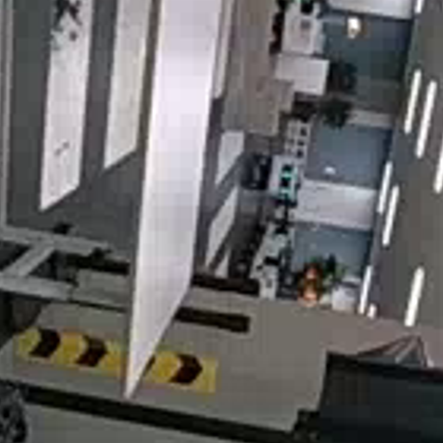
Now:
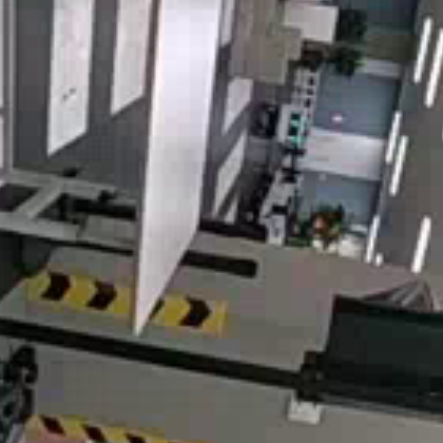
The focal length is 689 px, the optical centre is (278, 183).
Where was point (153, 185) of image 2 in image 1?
[146, 239]
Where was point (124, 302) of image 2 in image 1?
[116, 358]
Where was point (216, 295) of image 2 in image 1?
[208, 352]
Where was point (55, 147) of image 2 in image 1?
[47, 203]
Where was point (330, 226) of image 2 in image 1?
[323, 277]
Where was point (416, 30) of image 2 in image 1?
[405, 81]
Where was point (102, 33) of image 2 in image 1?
[97, 89]
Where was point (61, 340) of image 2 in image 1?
[51, 400]
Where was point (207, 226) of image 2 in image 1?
[199, 280]
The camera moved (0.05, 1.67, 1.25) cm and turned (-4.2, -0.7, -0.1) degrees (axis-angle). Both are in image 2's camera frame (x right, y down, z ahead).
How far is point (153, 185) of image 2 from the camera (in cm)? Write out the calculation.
In image 1: (146, 239)
Lens distortion: small
With the camera's turn undone = (146, 239) rotated by (4.2, 0.7, 0.1) degrees = (155, 188)
Parallax in y = 188 − 185 = 3 px, too small to triangulate
Depth by eye ≈ 136.8 cm
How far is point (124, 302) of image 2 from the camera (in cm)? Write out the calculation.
In image 1: (116, 358)
Lens distortion: small
With the camera's turn undone = (116, 358) rotated by (4.2, 0.7, 0.1) degrees = (127, 304)
Parallax in x = 127 − 124 = 3 px, too small to triangulate
Depth by eye ≈ 273.0 cm
